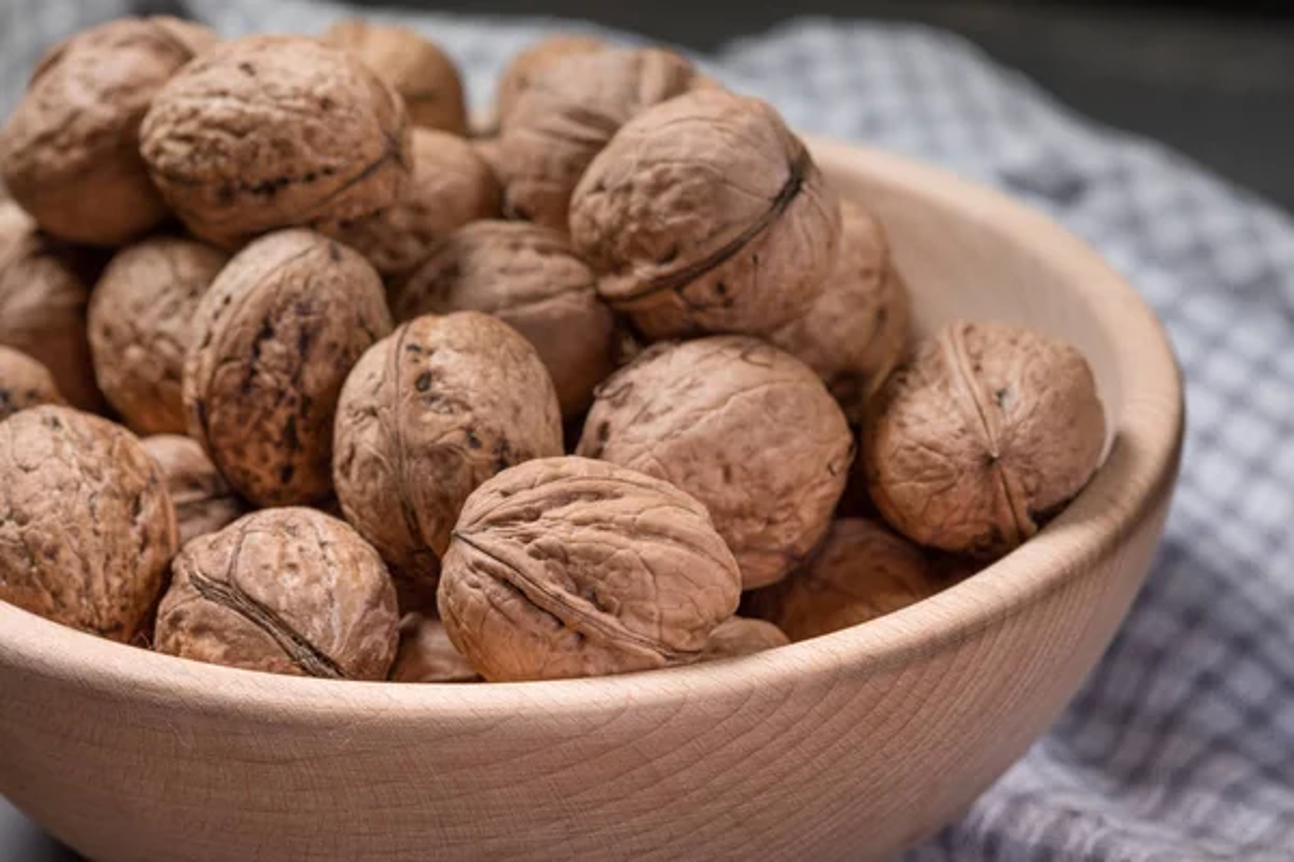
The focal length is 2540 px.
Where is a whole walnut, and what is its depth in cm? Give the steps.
Position in the image: (583, 574)
Edges: (443, 576), (736, 569)
Apparent span = √((736 - 443)² + (576 - 569)²) = 293 px
True span ≈ 4.0 cm
Distance = focal length · true span / apparent span = 2540 · 4.0 / 293 = 34.7 cm
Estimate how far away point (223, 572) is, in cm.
36.0
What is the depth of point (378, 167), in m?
0.412
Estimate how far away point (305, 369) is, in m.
0.391
